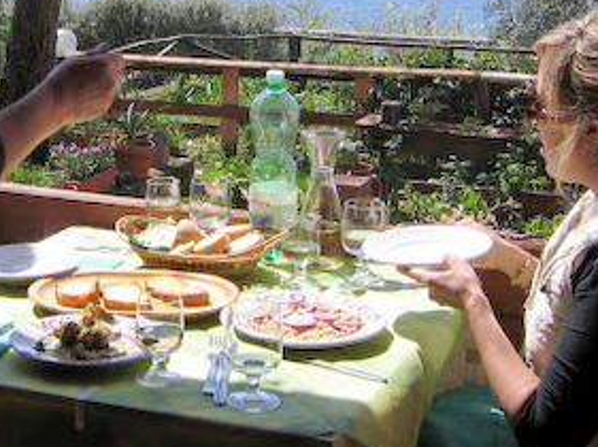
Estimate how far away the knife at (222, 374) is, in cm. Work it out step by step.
Opposite edges: (226, 353), (220, 405)
True size across the view ≈ 7.8 cm
Size in the image = √((226 - 220)² + (405 - 353)²) = 52 px
Focal length ≈ 1170 px
Distance = focal length · true size / size in the image = 1170 · 7.8 / 52 = 175.5 cm
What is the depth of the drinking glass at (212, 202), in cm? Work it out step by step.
Opposite edges: (206, 174), (206, 233)
True size across the view ≈ 12.3 cm
Size in the image = 233 - 174 = 59 px
Distance = focal length · true size / size in the image = 1170 · 12.3 / 59 = 243.9 cm
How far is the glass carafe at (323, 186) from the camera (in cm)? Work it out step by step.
Opposite edges: (323, 127), (323, 258)
True size across the view ≈ 27.9 cm
Size in the image = 258 - 127 = 131 px
Distance = focal length · true size / size in the image = 1170 · 27.9 / 131 = 249.2 cm
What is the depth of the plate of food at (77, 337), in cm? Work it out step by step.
Opposite edges: (10, 341), (139, 341)
True size across the view ≈ 20.1 cm
Size in the image = 139 - 10 = 129 px
Distance = focal length · true size / size in the image = 1170 · 20.1 / 129 = 182.3 cm
